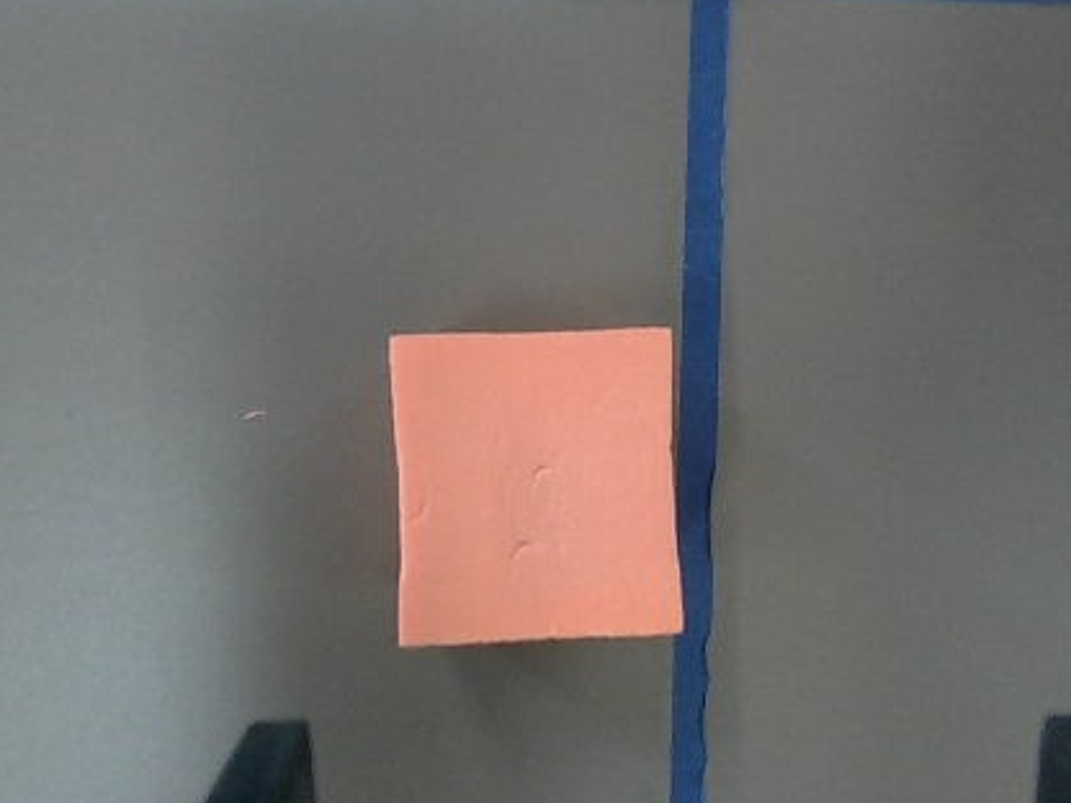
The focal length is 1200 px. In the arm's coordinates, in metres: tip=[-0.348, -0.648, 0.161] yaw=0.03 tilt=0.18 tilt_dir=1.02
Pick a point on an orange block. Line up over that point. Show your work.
Orange block: at (539, 531)
Going straight down, the gripper lands at: (610, 630)
Error right in the picture ~ -0.014 m
Error up in the picture ~ 0.020 m
Picture right, in the arm's axes = (cos(yaw), sin(yaw)) = (cos(0.03), sin(0.03)) = (1.000, 0.030)
Picture up, in the arm's axes = (-sin(yaw), cos(yaw)) = (-0.030, 1.000)
Move = error right * picture right + error up * picture up = -0.014 * (1.000, 0.030) + 0.020 * (-0.030, 1.000) = (-0.015, 0.020) m
Goal = tip + move = (-0.348, -0.648) + (-0.015, 0.020) = (-0.363, -0.628) m
Length of the move = sqrt((-0.015)**2 + 0.020**2) = 0.025 m
Lined up before moving (within 0.02 m)? 0.025 >= 0.02, so no
